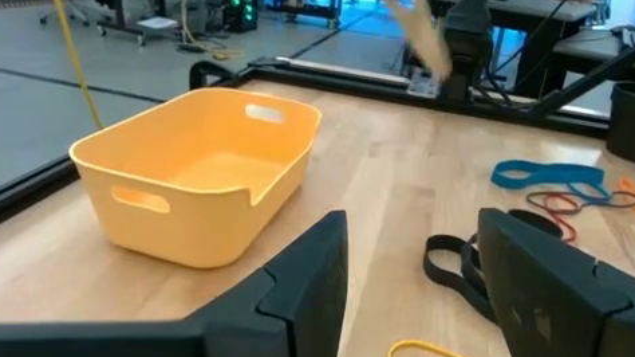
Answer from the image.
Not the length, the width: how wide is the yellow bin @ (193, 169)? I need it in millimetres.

205

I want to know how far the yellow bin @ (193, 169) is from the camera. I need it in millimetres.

451

